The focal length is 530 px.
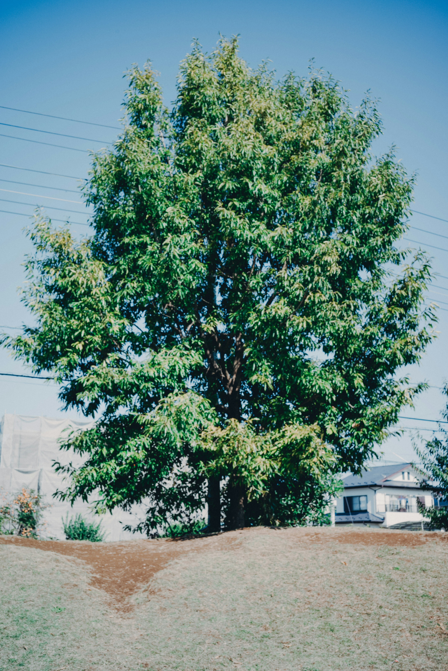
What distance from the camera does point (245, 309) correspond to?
1283 centimetres

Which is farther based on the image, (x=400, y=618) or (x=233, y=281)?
(x=233, y=281)

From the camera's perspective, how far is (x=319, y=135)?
14.1 metres

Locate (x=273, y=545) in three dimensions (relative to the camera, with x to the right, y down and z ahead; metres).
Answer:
(1.04, 4.46, 11.18)

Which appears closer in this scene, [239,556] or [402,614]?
[402,614]

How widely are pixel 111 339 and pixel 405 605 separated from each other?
8.13m

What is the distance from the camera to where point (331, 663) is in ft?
20.7

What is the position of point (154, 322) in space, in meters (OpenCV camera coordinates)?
(-1.81, -0.35, 13.79)

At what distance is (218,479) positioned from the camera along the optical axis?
14016 millimetres

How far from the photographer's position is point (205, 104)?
14.4 meters

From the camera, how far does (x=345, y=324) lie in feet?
40.0

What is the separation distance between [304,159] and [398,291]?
417cm

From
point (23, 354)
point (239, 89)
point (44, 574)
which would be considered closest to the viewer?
point (44, 574)

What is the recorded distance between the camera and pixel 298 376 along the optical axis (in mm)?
12344

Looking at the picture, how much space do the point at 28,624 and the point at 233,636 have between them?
2924 millimetres

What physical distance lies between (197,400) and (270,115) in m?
8.18

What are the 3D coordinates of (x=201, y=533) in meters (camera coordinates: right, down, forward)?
(-0.59, 5.21, 13.81)

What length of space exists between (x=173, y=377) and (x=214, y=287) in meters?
3.49

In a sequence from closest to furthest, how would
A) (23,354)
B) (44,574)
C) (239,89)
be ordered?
(44,574)
(23,354)
(239,89)

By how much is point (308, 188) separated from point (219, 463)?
7.44 meters

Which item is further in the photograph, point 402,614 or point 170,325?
point 170,325

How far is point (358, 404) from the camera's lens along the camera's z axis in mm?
13031

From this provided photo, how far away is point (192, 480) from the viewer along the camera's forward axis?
14867mm
